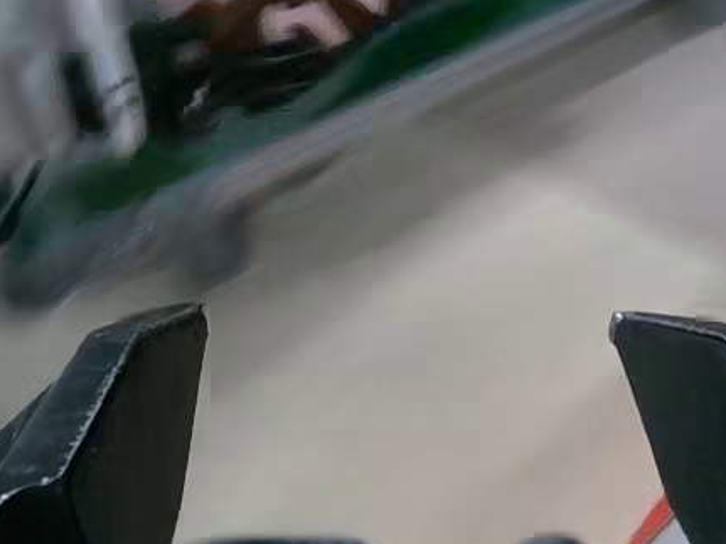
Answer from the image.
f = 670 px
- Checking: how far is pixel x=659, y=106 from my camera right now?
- 42.4 centimetres
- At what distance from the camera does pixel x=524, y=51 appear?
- 41.6 centimetres
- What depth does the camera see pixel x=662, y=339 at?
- 9.1 centimetres
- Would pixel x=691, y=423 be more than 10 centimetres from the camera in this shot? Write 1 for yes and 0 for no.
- 0
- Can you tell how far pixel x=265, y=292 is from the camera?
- 36.6 centimetres
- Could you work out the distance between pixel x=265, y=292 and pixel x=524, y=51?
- 21.9 centimetres
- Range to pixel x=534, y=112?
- 44.3 centimetres
